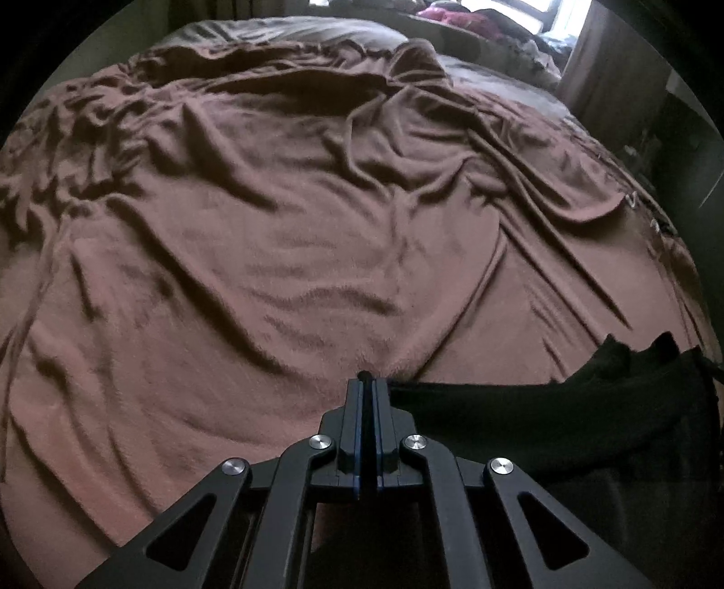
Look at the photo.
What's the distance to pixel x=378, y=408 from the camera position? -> The camera is 9.3 cm from pixel x=378, y=408.
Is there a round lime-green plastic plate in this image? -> No
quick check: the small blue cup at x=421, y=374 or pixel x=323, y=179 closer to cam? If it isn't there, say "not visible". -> not visible
